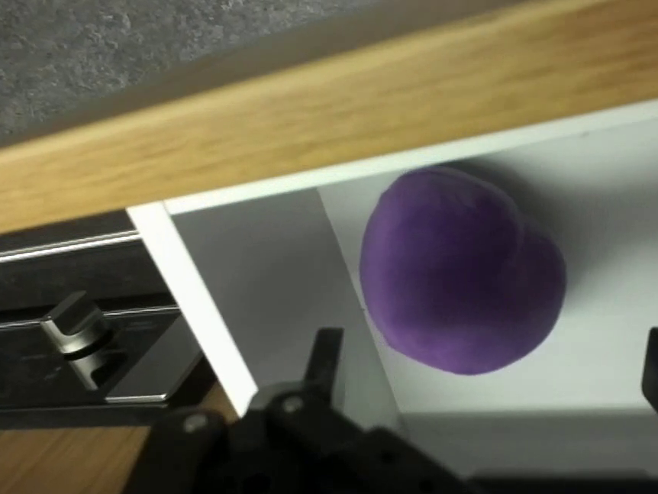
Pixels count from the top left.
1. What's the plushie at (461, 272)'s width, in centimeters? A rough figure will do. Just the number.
8
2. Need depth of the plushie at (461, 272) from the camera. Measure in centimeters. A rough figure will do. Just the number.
18
